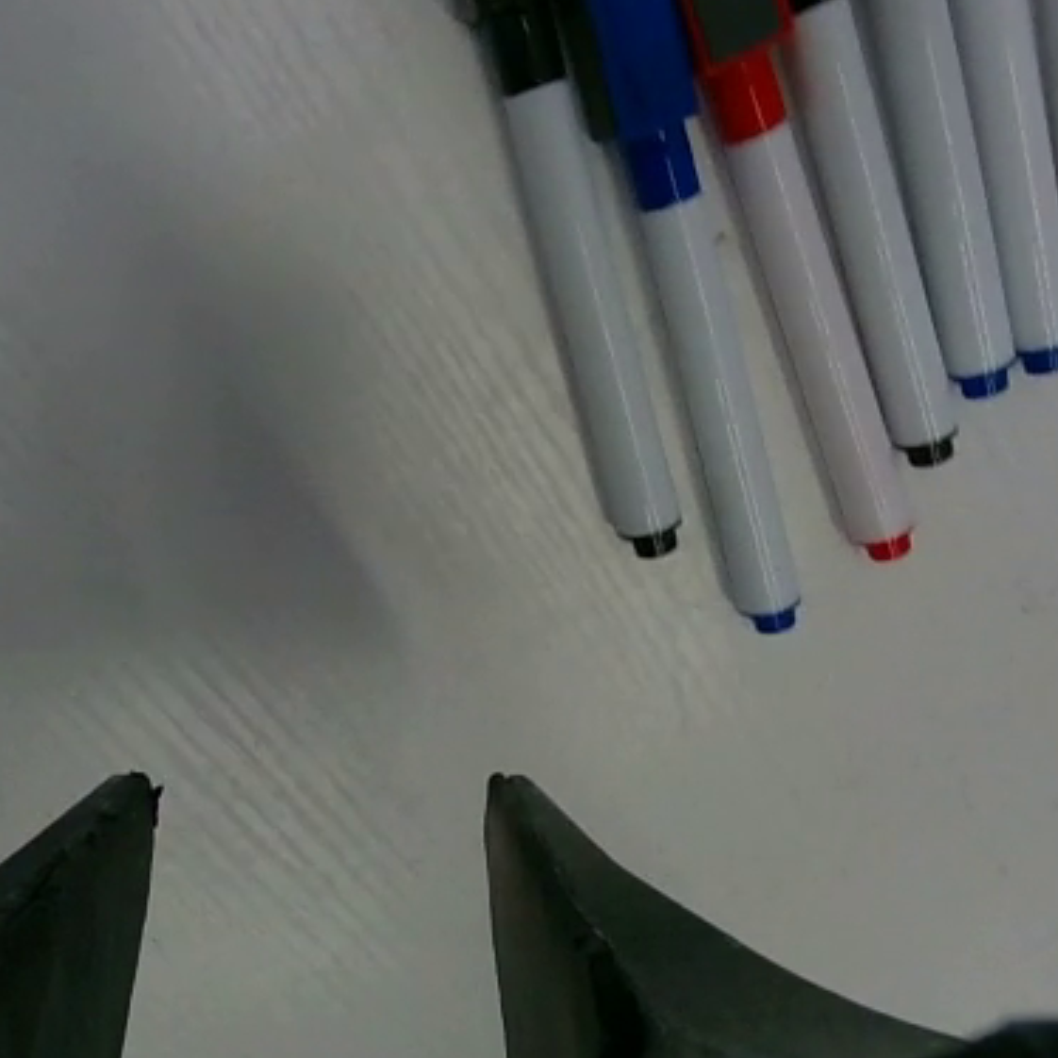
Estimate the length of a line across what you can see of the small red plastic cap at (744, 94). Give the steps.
Real span ≈ 1.1 cm
Edge pixels: (733, 60), (758, 135)
Span in the image = √((758 - 733)² + (135 - 60)²) = 79 px
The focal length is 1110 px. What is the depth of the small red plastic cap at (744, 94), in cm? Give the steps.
Distance from the camera = focal length × real span / span in the image = 1110 × 1.1 / 79 = 15.5 cm
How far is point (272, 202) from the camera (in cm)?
15.6
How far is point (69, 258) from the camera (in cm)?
15.5
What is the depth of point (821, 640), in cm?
19.2
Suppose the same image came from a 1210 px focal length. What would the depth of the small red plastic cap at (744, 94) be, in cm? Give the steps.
Distance from the camera = focal length × real span / span in the image = 1210 × 1.1 / 79 = 16.8 cm
